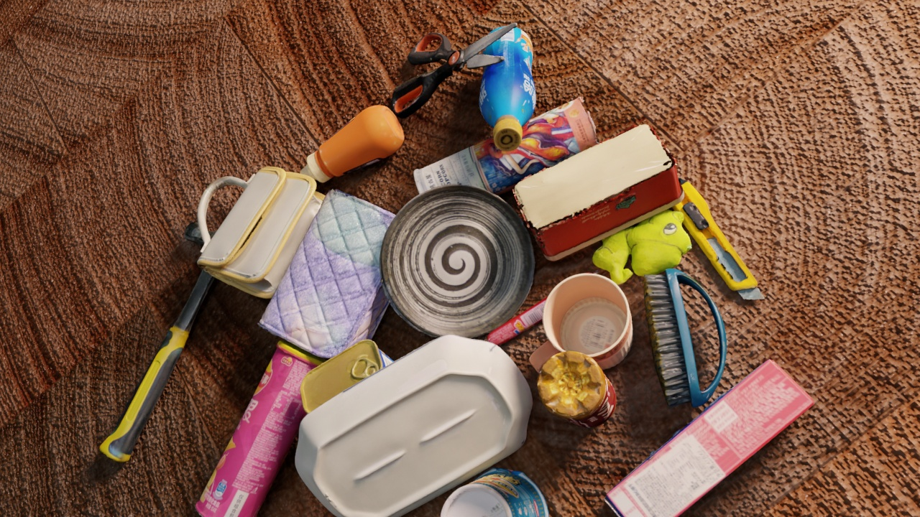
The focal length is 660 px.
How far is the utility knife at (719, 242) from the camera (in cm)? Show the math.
Edge pixels: (680, 178), (759, 300)
Physical span parallel to the image plane ≈ 15.6 cm
Apparent span = sqrt((759 - 680)^2 + (300 - 178)^2) = 145 px
Distance = focal length * physical span / apparent span = 660 * 15.6 / 145 = 71.0 cm
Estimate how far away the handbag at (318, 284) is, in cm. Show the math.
Edge pixels: (380, 207), (304, 350)
Physical span parallel to the image plane ≈ 19.7 cm
Apparent span = sqrt((380 - 304)^2 + (350 - 207)^2) = 162 px
Distance = focal length * physical span / apparent span = 660 * 19.7 / 162 = 80.3 cm
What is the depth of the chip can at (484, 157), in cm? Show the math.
Edge pixels: (417, 191), (590, 114)
Physical span parallel to the image plane ≈ 22.4 cm
Apparent span = sqrt((590 - 417)^2 + (191 - 114)^2) = 189 px
Distance = focal length * physical span / apparent span = 660 * 22.4 / 189 = 78.2 cm
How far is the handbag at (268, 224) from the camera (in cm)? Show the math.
Edge pixels: (278, 167), (219, 280)
Physical span parallel to the image plane ≈ 16.6 cm
Apparent span = sqrt((278 - 219)^2 + (280 - 167)^2) = 127 px
Distance = focal length * physical span / apparent span = 660 * 16.6 / 127 = 86.3 cm
